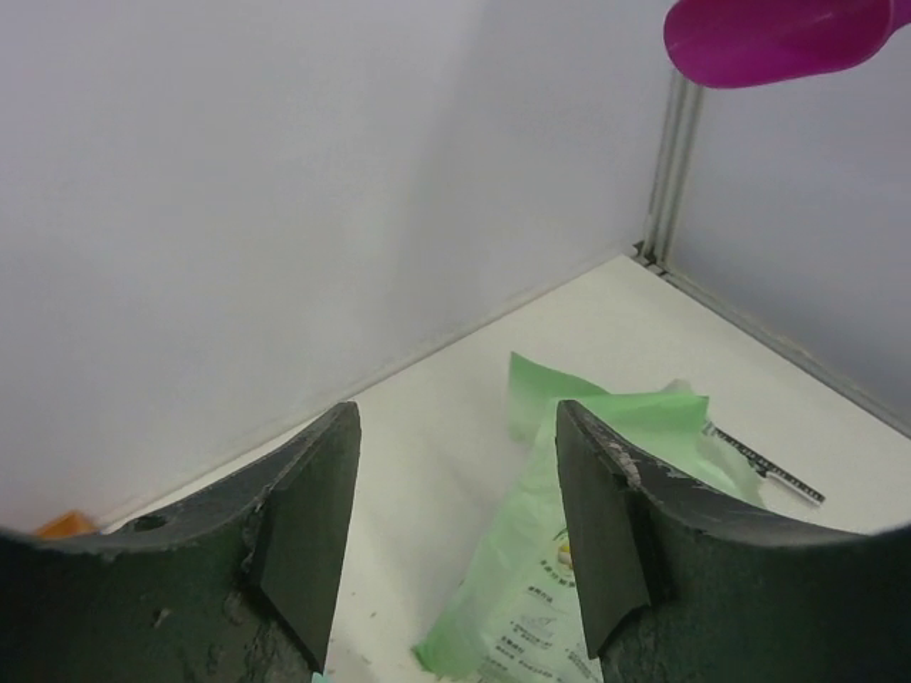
[request] Would turning the camera left reduce the error in centring the magenta scoop at 726,43?
[reply] no
[request] Which side of the frame should the arm head for if it wants to touch the magenta scoop at 726,43: right or left?
[reply] right
